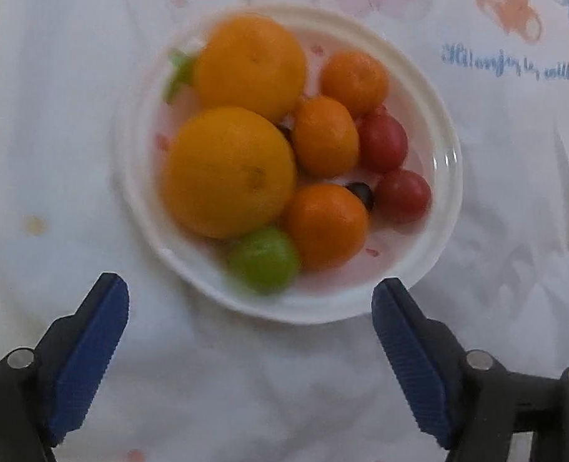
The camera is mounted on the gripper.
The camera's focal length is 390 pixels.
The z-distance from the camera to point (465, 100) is 25 cm.
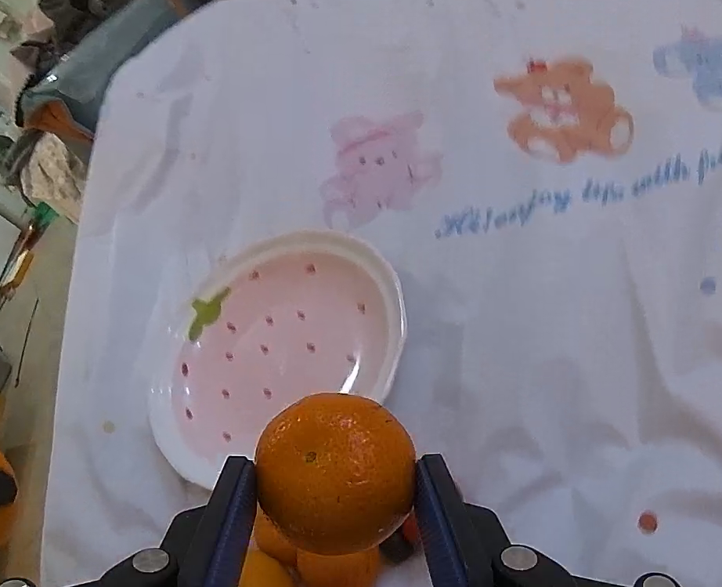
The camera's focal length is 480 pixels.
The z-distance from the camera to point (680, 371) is 21 cm.
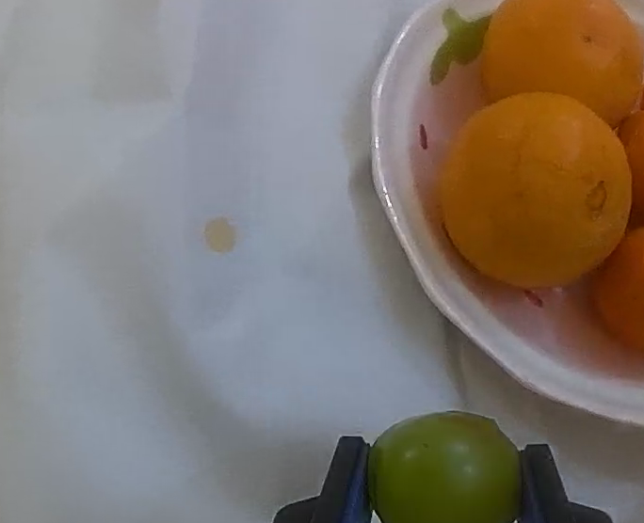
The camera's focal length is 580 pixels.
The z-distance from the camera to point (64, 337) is 15 cm.
